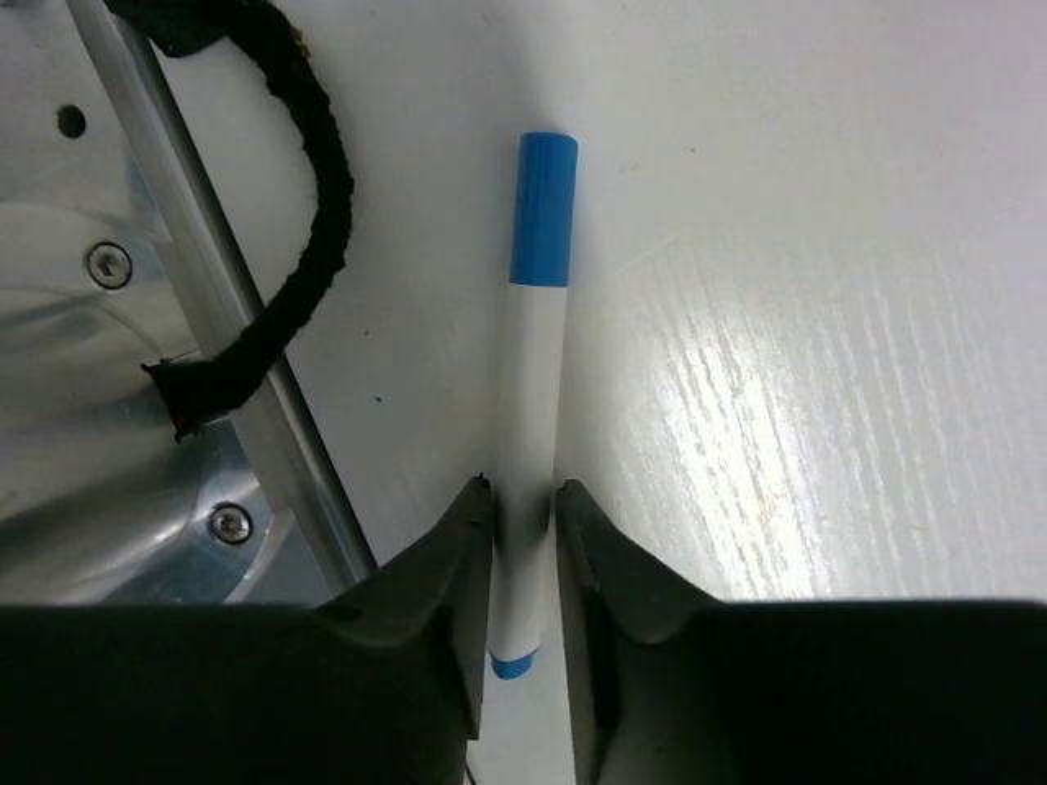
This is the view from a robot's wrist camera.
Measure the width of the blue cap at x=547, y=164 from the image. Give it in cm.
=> Maybe 1.1 centimeters.
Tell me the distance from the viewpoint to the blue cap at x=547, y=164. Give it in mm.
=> Roughly 126 millimeters from the viewpoint.
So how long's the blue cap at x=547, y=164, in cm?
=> Around 3.0 centimeters, longest side.
